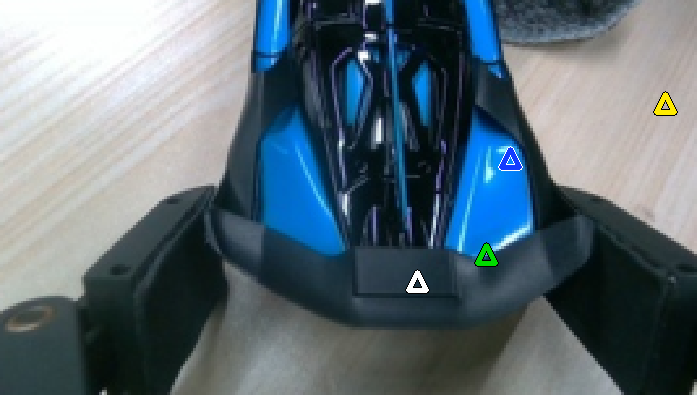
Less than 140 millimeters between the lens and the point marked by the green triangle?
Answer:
yes
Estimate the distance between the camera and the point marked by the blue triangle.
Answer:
approx. 81 millimeters
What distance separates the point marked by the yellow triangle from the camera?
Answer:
approx. 140 millimeters
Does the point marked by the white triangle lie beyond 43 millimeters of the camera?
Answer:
yes
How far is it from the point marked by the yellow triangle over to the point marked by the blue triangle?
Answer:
approx. 96 millimeters
